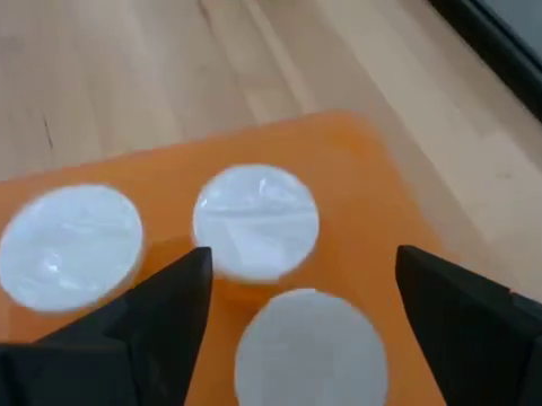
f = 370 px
Work out whether the spot at [475, 183] or the spot at [264, 271] is the more distant one.
the spot at [475, 183]
How far does the camera sit from the spot at [402, 264] in millimeters?
106 mm
Which is nearer in depth, the spot at [92, 236] or the spot at [80, 97]?
the spot at [92, 236]
Ranking the spot at [167, 120] and the spot at [49, 389] by distance from the camera, which comes out farther?
the spot at [167, 120]
The spot at [49, 389] and the spot at [264, 271]: distance in millimeters?
84 mm
Distance between the spot at [475, 183] and the spot at [80, 97] please
Give it in millimeters.
253 mm
